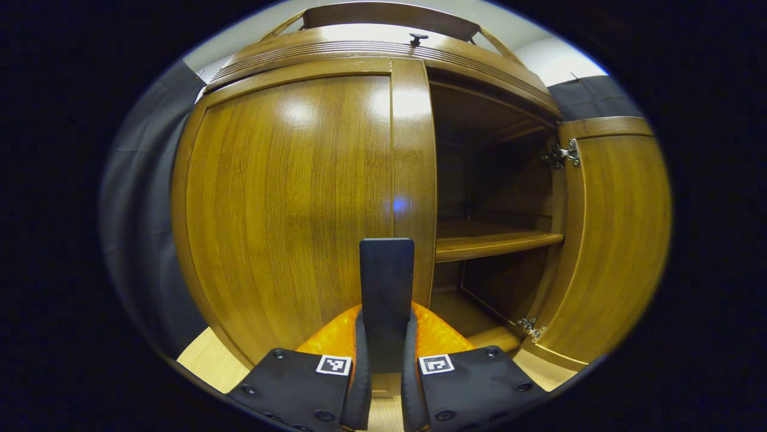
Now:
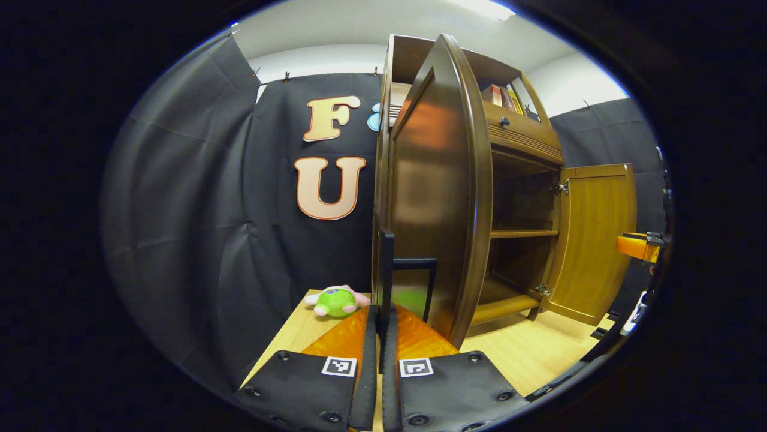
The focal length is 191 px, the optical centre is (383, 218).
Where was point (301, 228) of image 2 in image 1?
hidden
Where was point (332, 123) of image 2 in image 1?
hidden
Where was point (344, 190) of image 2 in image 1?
hidden
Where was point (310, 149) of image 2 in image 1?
hidden
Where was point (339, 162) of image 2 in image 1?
hidden
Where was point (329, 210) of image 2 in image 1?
hidden
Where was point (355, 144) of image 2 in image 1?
hidden
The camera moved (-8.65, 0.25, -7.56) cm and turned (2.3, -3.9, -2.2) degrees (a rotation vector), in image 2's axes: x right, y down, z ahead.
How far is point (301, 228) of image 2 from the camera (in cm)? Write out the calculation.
Match in image 1: hidden, so can't triangulate
Depth: about 29.2 cm
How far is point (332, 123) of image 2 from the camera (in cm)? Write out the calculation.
Match in image 1: hidden, so can't triangulate
Depth: about 28.4 cm
